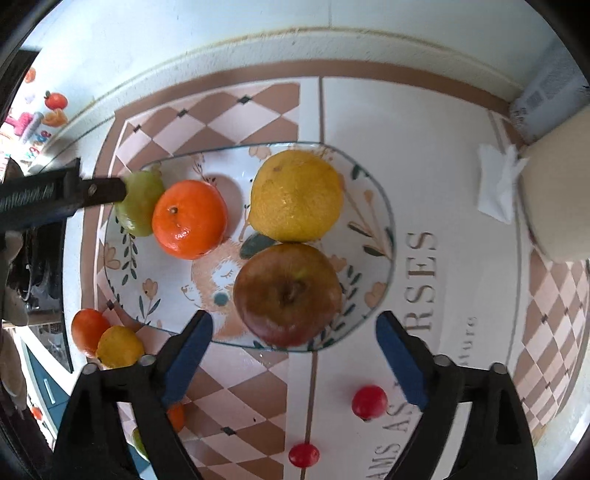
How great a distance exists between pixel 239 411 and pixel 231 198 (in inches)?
8.17

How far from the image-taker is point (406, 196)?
7.08 inches

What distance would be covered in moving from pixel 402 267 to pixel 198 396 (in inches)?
9.37

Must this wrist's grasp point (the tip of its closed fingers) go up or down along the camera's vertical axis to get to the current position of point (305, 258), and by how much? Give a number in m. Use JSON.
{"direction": "up", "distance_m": 0.033}

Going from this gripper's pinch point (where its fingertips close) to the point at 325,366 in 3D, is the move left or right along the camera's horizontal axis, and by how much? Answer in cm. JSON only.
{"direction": "right", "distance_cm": 2.6}

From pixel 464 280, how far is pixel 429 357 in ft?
0.473

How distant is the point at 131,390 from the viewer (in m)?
0.051

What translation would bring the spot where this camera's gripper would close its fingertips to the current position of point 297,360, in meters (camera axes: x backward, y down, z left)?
(-0.052, 0.058, -0.003)

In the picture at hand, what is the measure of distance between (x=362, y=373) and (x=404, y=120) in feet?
0.807

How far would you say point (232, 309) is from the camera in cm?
18.1

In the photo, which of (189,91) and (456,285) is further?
(189,91)

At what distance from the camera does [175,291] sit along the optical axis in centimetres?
19.2

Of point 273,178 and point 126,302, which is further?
point 126,302

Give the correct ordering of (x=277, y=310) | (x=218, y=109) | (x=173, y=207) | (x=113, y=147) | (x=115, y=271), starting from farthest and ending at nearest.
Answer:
(x=113, y=147), (x=218, y=109), (x=115, y=271), (x=173, y=207), (x=277, y=310)

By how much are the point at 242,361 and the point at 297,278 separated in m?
0.118

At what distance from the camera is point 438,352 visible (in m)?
0.164

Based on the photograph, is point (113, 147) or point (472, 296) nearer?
point (472, 296)

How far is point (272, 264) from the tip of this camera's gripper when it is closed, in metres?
0.032

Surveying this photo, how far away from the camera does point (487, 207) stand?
162 mm

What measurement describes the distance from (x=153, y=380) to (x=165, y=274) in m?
0.156

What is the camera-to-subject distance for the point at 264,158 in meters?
0.176

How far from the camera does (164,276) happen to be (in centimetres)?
19.5

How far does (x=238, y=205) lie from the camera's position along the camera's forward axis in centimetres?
19.1

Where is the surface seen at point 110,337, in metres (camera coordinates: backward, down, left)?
(-0.163, 0.087, 0.185)

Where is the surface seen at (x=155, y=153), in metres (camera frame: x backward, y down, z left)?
(-0.220, -0.117, 0.167)

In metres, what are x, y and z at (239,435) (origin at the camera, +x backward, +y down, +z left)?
(-0.181, 0.199, 0.059)

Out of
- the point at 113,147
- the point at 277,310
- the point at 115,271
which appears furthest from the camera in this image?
the point at 113,147
